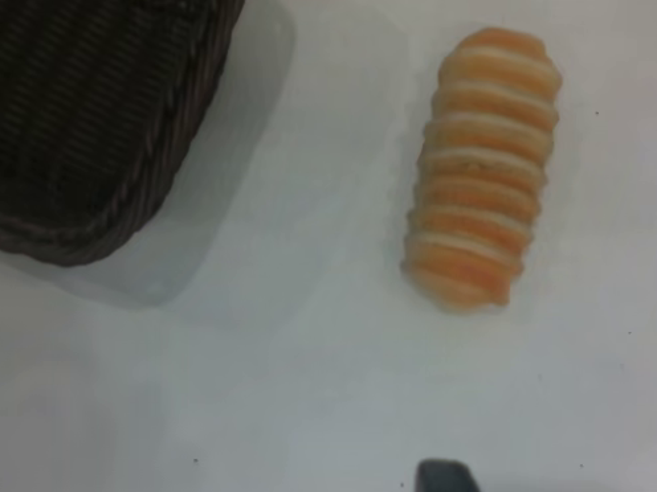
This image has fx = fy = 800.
* **the bread size along longest axis:** 6 in
* **lens-to-bread distance:** 16 in
